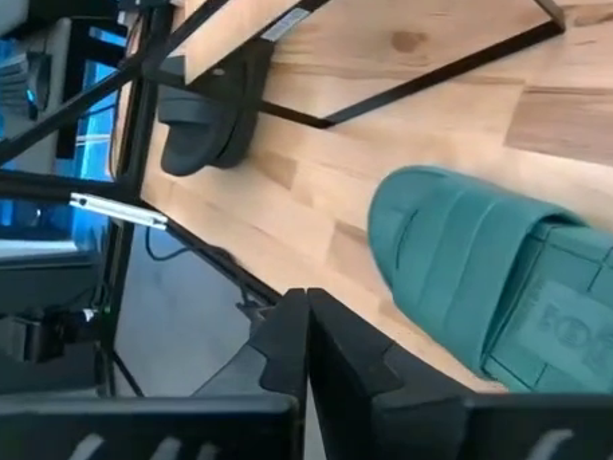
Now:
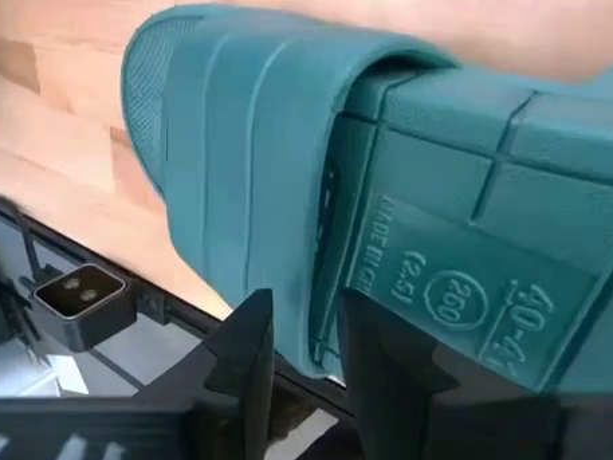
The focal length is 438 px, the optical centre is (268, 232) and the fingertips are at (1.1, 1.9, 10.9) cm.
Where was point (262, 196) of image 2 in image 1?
[474, 264]
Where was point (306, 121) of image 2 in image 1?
[510, 232]
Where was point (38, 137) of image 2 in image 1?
[275, 217]
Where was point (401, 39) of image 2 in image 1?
[560, 208]
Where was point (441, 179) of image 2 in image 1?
[575, 269]
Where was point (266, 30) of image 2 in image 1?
[484, 189]
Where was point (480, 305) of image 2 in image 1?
[587, 333]
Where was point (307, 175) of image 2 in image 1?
[506, 260]
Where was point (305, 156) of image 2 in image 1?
[506, 250]
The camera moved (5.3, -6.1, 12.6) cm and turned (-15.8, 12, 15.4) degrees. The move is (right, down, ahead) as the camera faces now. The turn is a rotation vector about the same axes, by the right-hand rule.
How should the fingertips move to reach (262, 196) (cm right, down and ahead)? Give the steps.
In image 1: (474, 264)
Lens distortion: small
Corrected for the turn = (474, 264) rotated by (15.8, -12, -15.4) degrees = (361, 103)
Parallax in x = 361 - 262 = 99 px
Pixels from centre = 361 - 268 = 93 px
Depth = (focal length * move right - pixels from centre * move ahead) / parallax = (438 * 5.3 - 93 * 12.6) / 99 = (2321.4 - 1171.8) / 99 = 1149.6 / 99 = 11.6 cm
Right of the camera = (x - centre x) * depth / focal length = (262 - 268) * 11.6 / 438 = -0.2 cm
Down from the camera = (y - centre y) * depth / focal length = (196 - 232) * 11.6 / 438 = -1.0 cm
Offset = (right, down, depth) - fingertips = (-0.2, -1.0, 11.6) - (1.1, 1.9, 10.9) = (-1.3, -2.9, 0.7) cm
Between the fingers? no
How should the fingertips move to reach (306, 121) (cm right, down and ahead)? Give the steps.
In image 1: (510, 232)
Lens distortion: small
Corrected for the turn = (510, 232) rotated by (15.8, -12, -15.4) degrees = (387, 63)
Parallax in x = 387 - 306 = 81 px
Pixels from centre = 387 - 268 = 119 px
Depth = (focal length * move right - pixels from centre * move ahead) / parallax = (438 * 5.3 - 119 * 12.6) / 81 = (2321.4 - 1499.4) / 81 = 822 / 81 = 10.1 cm
Right of the camera = (x - centre x) * depth / focal length = (306 - 268) * 10.1 / 438 = 0.9 cm
Down from the camera = (y - centre y) * depth / focal length = (121 - 232) * 10.1 / 438 = -2.6 cm
Offset = (right, down, depth) - fingertips = (0.9, -2.6, 10.1) - (1.1, 1.9, 10.9) = (-0.2, -4.5, -0.8) cm
Between the fingers? no
